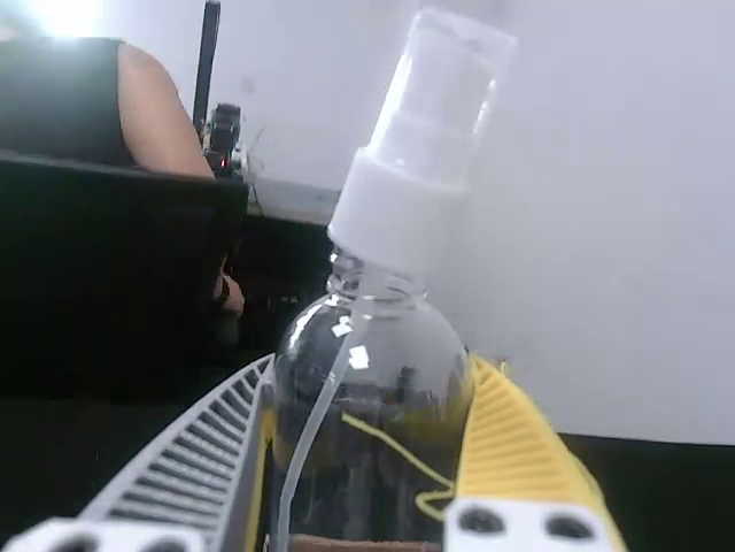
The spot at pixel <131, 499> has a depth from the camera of 79 mm.
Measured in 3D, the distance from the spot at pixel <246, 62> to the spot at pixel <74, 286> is 1086 mm.
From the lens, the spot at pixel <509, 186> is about 1129 mm away.
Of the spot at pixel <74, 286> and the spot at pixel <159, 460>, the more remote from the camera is the spot at pixel <74, 286>.
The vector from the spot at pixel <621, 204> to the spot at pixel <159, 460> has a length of 947 mm.
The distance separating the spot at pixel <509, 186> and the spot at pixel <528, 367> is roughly 383 mm.
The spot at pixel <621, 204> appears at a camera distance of 888 mm.
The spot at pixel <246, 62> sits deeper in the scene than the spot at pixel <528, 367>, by 436 mm.
